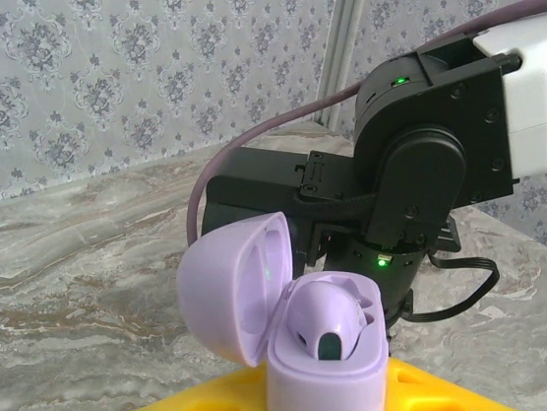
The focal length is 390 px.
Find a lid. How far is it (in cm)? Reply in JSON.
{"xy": [234, 271], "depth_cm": 5.9}
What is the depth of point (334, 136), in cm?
80.3
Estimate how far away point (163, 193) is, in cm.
53.7
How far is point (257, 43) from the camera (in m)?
0.668
